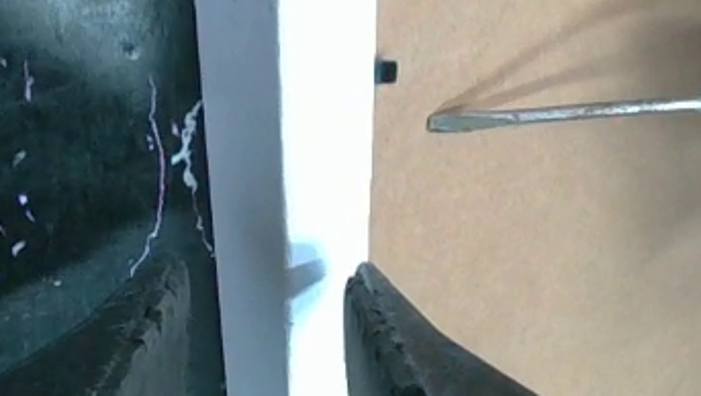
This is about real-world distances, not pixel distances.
Straight-line distance, the spot at (142, 380) to the spot at (229, 47): 6.0 centimeters.
In camera coordinates, the spot at (411, 92) has a depth of 15.8 centimeters.
The range from the camera to the spot at (395, 121) is 15.9 centimeters.
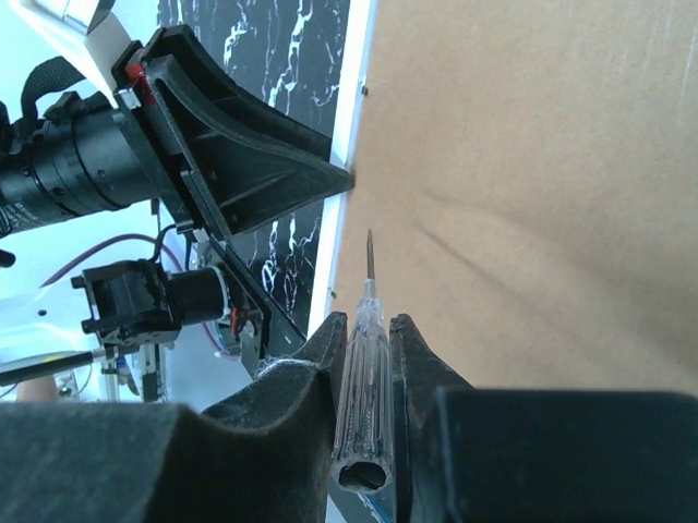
Straight-line distance, the spot at (368, 196) to the spot at (194, 202): 9.9 centimeters.
In camera coordinates, the spot at (368, 196) has a depth of 28.8 centimeters.
The range from the camera to the spot at (194, 202) is 27.6 centimeters.
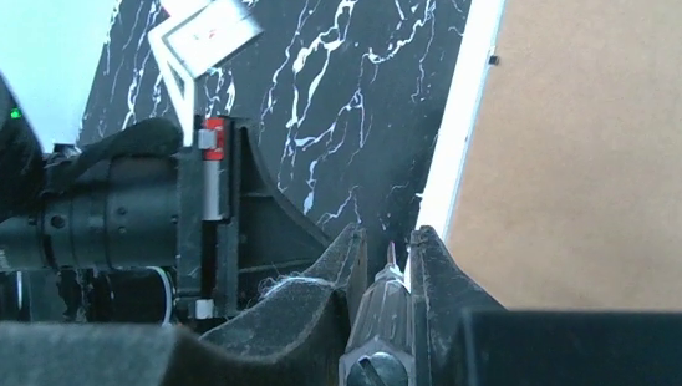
Straight-line distance, the spot at (128, 136) to the spot at (56, 3): 47.5 centimeters.
In camera coordinates, the spot at (610, 240) has a depth of 22.7 centimeters.
The range from the camera to the spot at (325, 310) is 8.8 centimeters.
